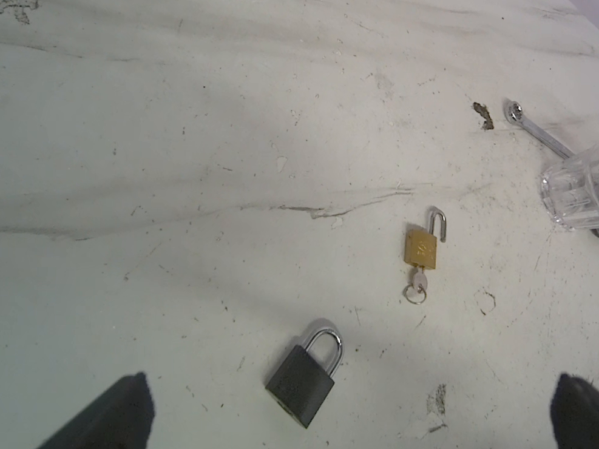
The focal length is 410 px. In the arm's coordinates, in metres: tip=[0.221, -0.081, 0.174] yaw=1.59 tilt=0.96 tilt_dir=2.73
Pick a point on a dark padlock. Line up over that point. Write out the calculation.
Dark padlock: at (300, 385)
Spot straight below the gripper: (198, 371)
Offset right in the image ≈ 0.055 m
Offset up in the image ≈ -0.009 m
Image right, in the arm's axes = (cos(yaw), sin(yaw)) = (cos(1.59), sin(1.59)) = (-0.019, 1.000)
Image up, in the arm's axes = (-sin(yaw), cos(yaw)) = (-1.000, -0.019)
Move = offset right * image right + offset up * image up = 0.055 * (-0.019, 1.000) + (-0.009) * (-1.000, -0.019) = (0.008, 0.055) m
Target = tip + move = (0.221, -0.081) + (0.008, 0.055) = (0.229, -0.026) m
Distance to move = sqrt(0.008^2 + 0.055^2) = 0.056 m
Lined up to begin with (within 0.02 m)? 0.056 >= 0.02, so no
